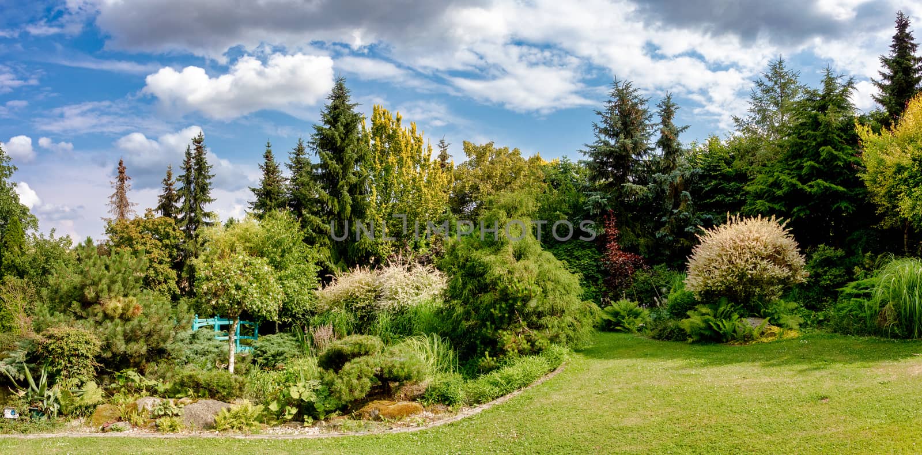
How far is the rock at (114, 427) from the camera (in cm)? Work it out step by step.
Opposite edges: (101, 428), (131, 426)
Physical size ~ 40.4 cm
Apparent size = sqrt((131 - 101)**2 + (428 - 426)**2) = 30 px
Focal length ~ 540 px
Depth = focal length * physical size / apparent size = 540 * 40.4 / 30 = 727.2 cm
